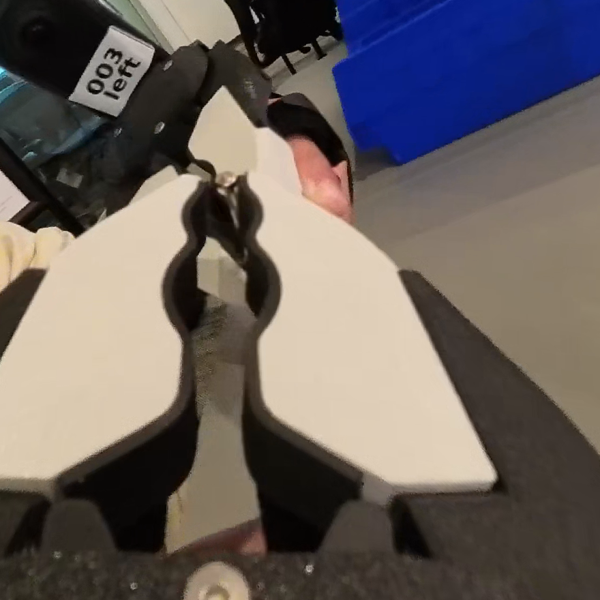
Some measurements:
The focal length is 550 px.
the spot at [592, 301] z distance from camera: 273 millimetres.
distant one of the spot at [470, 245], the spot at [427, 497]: The spot at [470, 245].
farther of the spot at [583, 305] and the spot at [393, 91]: The spot at [393, 91].
